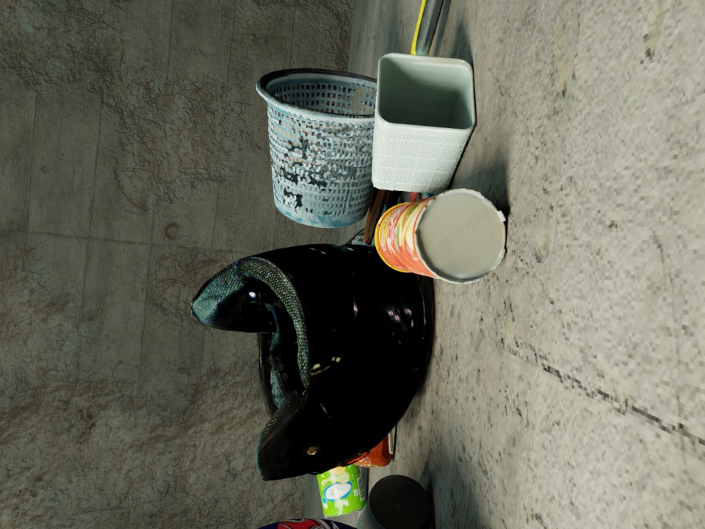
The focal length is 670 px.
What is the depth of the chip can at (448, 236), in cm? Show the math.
Edge pixels: (374, 237), (506, 238)
Actual size across the line of sight ~ 11.5 cm
Size in pixels = sqrt((506 - 374)**2 + (238 - 237)**2) = 132 px
Depth = focal length * actual size / size in pixels = 670 * 11.5 / 132 = 58.4 cm
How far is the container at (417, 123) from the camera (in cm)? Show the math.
Edge pixels: (424, 56), (424, 192)
Actual size across the line of sight ~ 13.5 cm
Size in pixels = 192 - 56 = 136 px
Depth = focal length * actual size / size in pixels = 670 * 13.5 / 136 = 66.5 cm
